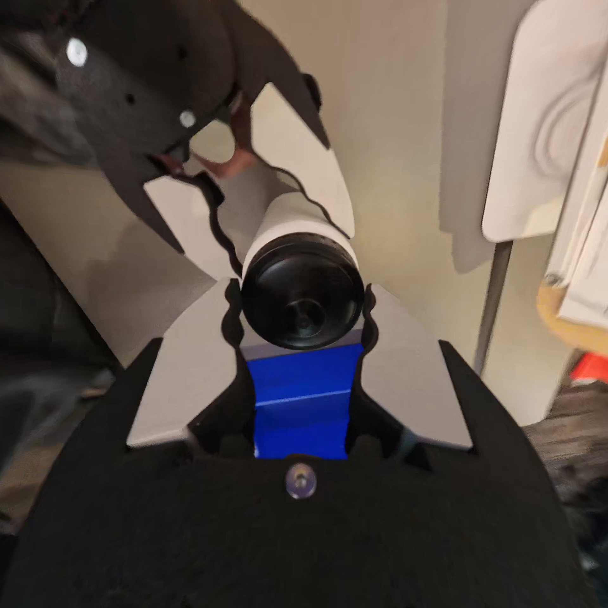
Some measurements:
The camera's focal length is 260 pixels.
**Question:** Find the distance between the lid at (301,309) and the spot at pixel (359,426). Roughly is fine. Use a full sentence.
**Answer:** Going straight from the lid at (301,309) to the spot at pixel (359,426) covers 6 centimetres.

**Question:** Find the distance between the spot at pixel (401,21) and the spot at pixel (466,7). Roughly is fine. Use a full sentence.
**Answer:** Going straight from the spot at pixel (401,21) to the spot at pixel (466,7) covers 6 centimetres.

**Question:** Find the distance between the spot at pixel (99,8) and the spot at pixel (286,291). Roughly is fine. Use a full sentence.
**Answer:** Going straight from the spot at pixel (99,8) to the spot at pixel (286,291) covers 13 centimetres.

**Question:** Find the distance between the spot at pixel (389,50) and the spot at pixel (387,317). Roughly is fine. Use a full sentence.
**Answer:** Going straight from the spot at pixel (389,50) to the spot at pixel (387,317) covers 29 centimetres.

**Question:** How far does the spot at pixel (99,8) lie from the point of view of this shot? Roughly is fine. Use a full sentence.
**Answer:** The spot at pixel (99,8) has a depth from the camera of 10 centimetres.

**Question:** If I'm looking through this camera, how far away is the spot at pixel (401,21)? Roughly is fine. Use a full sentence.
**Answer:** Measured from the camera, the spot at pixel (401,21) is 24 centimetres away.

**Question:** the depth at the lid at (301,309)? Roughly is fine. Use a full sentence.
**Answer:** The distance from the camera to the lid at (301,309) is 12 centimetres.

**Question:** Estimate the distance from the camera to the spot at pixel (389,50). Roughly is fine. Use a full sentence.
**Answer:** The spot at pixel (389,50) sits 25 centimetres from the camera.

